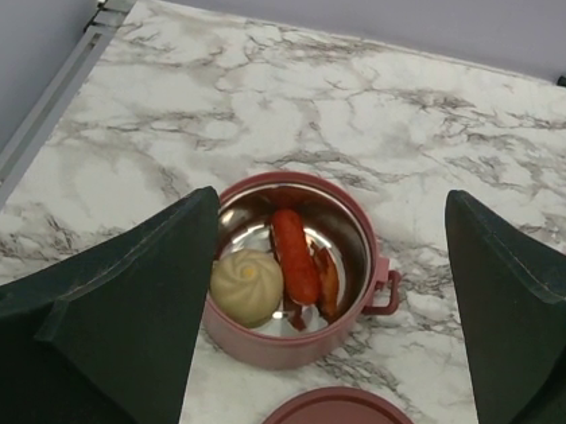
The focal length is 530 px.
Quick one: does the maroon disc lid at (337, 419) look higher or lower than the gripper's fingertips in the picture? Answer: lower
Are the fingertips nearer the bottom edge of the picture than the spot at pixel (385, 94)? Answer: yes
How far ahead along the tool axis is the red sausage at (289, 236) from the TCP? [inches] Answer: 5.7 in
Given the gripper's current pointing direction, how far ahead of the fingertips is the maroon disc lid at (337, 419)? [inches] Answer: 0.3 in
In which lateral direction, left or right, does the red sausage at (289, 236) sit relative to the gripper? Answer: left
